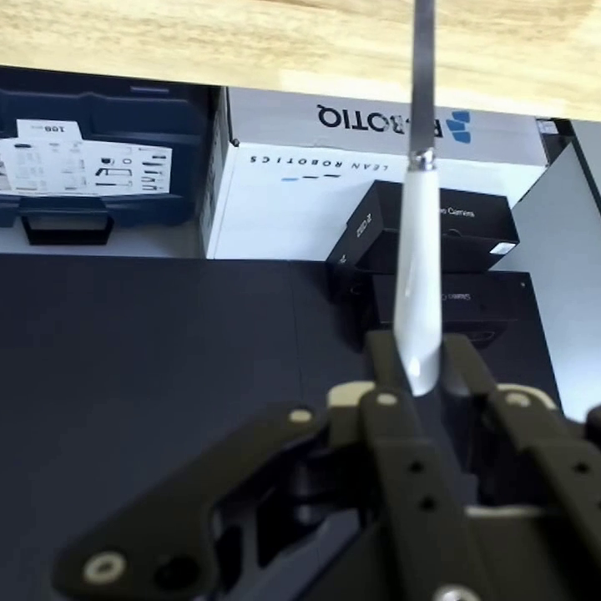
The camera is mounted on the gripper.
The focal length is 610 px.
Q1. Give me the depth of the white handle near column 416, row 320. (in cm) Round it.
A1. Looks like 16 centimeters.

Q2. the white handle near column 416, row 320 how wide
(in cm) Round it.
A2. It measures about 1 centimeter.

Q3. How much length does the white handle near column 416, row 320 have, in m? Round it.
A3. Roughly 0.06 meters.

